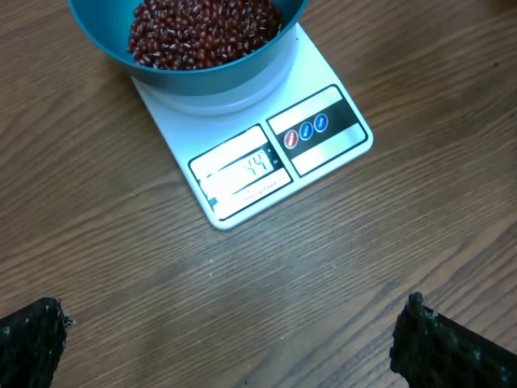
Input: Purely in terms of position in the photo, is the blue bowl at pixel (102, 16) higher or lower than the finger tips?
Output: In the photo, the blue bowl at pixel (102, 16) appears higher than the finger tips.
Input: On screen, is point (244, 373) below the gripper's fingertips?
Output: Yes.
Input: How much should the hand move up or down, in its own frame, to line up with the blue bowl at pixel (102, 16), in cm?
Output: Shift 7.8cm up.
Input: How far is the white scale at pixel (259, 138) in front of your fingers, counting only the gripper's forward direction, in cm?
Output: It's 20.5cm.
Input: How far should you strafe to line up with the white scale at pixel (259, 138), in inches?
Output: It comes to 0.8in right.
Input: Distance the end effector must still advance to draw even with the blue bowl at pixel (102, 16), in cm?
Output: Still 21.8cm.
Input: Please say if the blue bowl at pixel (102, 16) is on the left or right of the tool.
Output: My answer: left.
